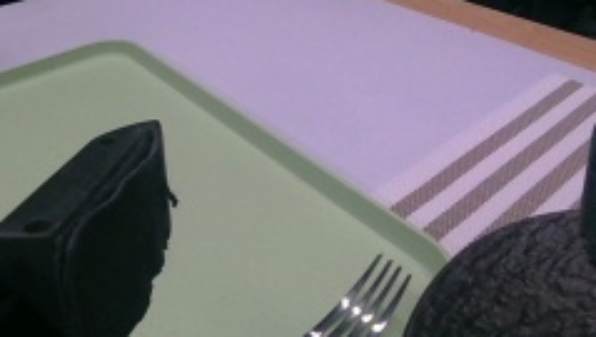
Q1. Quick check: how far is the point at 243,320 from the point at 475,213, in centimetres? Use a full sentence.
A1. As the crow flies, the point at 243,320 to the point at 475,213 is 13 centimetres.

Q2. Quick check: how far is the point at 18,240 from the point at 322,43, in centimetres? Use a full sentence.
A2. As the crow flies, the point at 18,240 to the point at 322,43 is 43 centimetres.

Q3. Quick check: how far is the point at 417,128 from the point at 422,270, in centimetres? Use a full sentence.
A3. As the crow flies, the point at 417,128 to the point at 422,270 is 13 centimetres.

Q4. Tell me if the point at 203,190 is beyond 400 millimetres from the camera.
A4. No.

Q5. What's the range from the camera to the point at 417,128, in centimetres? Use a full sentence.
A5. Measured from the camera, the point at 417,128 is 35 centimetres away.

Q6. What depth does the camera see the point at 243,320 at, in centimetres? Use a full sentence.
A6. The camera is separated from the point at 243,320 by 24 centimetres.

